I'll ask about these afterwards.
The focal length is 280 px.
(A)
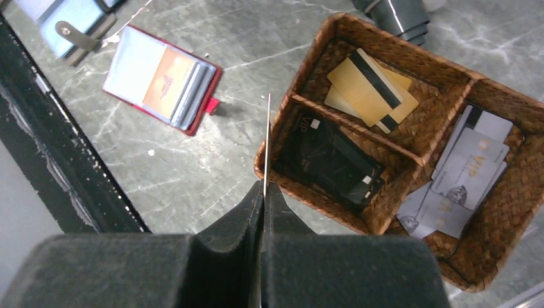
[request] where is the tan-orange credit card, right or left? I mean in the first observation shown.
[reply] left
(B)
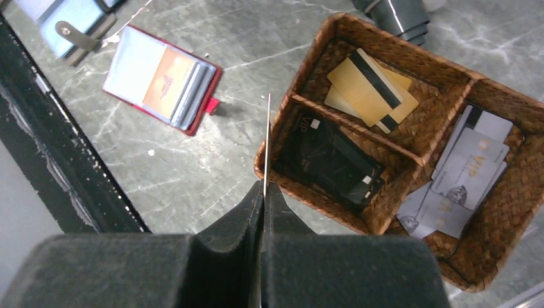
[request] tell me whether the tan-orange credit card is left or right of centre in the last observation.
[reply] left
